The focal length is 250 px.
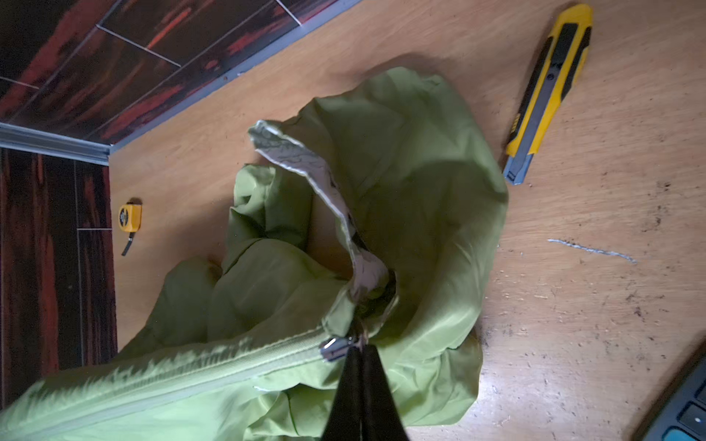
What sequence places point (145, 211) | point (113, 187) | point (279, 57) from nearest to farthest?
point (279, 57) → point (145, 211) → point (113, 187)

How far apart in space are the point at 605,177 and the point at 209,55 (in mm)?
576

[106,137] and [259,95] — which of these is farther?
[106,137]

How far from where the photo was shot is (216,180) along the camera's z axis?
18.07 inches

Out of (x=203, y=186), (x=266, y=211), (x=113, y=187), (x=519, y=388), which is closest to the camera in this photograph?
(x=519, y=388)

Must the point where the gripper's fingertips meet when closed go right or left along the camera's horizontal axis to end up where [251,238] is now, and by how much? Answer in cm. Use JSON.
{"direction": "left", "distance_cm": 15.1}

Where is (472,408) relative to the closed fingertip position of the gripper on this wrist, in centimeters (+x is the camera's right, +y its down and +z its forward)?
(12.4, 14.4, 17.4)

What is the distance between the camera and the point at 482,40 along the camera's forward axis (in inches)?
10.68

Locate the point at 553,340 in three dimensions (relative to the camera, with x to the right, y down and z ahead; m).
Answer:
(0.188, 0.111, 0.240)

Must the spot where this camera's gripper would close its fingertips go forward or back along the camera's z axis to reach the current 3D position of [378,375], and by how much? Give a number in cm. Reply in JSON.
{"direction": "back", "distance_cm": 1.9}

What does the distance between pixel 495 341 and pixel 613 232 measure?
0.14m

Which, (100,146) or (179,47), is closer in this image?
(179,47)

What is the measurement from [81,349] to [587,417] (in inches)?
38.45

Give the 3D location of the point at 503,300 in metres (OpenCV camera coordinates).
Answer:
(0.150, 0.080, 0.258)

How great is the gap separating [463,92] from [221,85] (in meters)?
0.44

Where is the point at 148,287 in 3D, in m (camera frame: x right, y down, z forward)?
(-0.475, 0.146, 0.550)

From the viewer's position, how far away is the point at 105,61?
1.326ft

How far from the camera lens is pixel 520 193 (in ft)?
0.83

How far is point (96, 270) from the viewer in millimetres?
648

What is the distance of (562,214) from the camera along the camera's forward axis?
23.8cm

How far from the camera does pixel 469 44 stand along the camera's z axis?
0.908 feet

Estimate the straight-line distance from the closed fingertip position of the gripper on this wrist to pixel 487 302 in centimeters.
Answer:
22.1

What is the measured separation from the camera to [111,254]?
680 millimetres

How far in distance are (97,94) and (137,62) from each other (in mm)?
146

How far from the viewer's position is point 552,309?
0.788 ft

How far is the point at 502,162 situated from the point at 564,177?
2.17 inches

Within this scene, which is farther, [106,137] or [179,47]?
[106,137]
